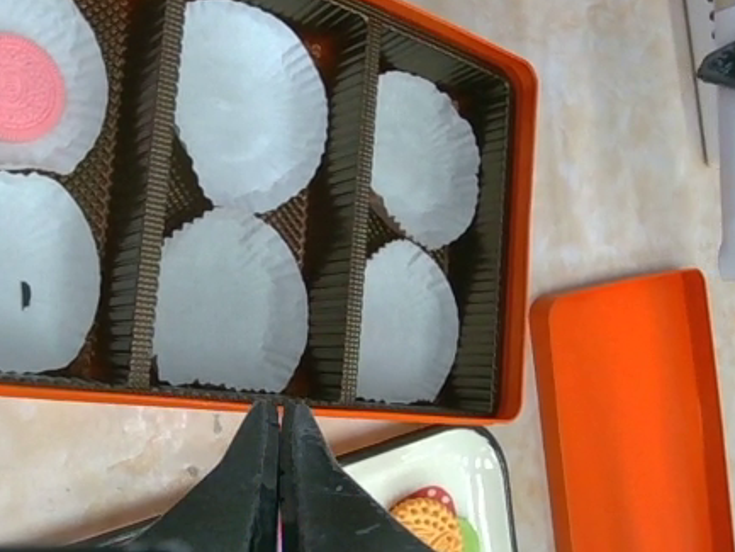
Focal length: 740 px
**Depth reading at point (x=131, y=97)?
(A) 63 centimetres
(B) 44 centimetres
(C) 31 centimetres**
C

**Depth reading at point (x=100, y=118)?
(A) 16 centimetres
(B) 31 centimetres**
B

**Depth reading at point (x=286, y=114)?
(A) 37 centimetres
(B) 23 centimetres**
A

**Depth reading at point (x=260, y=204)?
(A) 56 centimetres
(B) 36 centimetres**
B

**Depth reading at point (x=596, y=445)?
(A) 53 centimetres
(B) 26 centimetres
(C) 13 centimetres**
A

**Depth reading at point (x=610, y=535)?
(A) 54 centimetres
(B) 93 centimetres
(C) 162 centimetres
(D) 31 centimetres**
A

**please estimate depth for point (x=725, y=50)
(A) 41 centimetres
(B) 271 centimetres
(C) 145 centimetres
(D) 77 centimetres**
A

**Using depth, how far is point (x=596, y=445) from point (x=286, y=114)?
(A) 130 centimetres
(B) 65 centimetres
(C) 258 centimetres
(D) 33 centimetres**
D

